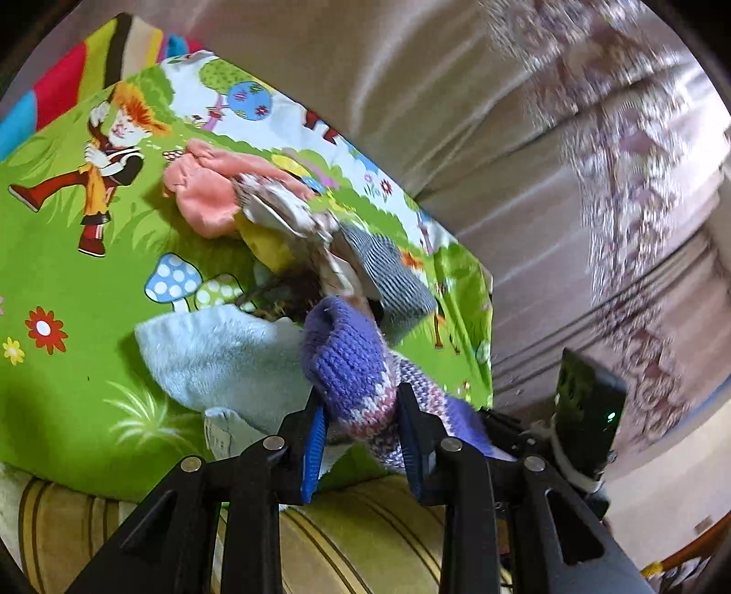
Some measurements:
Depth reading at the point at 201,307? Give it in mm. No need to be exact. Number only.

199

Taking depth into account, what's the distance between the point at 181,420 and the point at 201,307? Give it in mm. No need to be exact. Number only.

92

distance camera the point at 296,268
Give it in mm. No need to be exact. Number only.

225

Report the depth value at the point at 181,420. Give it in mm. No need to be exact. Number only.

147

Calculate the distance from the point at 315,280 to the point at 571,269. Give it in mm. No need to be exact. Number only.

1032

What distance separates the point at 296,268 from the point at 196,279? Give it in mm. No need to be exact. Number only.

87

